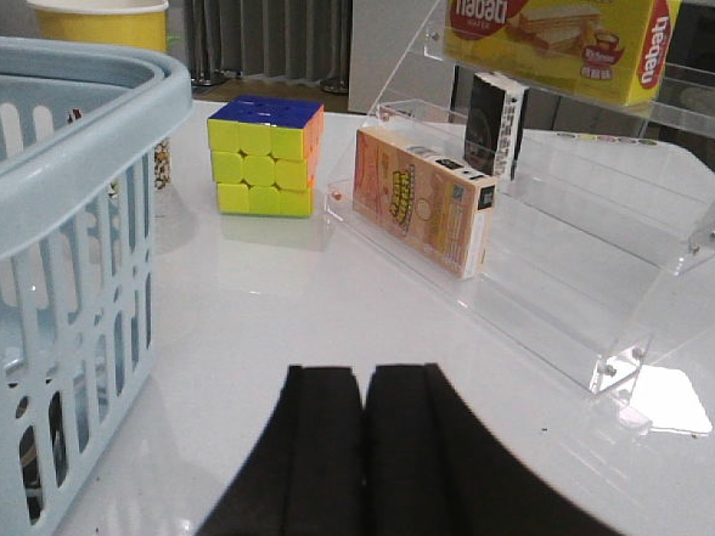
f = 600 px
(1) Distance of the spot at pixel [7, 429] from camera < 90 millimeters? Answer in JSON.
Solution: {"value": false}
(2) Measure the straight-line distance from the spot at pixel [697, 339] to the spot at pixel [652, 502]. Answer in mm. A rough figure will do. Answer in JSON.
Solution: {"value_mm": 176}
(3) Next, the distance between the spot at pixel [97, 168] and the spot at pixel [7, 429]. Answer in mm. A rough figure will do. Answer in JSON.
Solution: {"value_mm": 94}
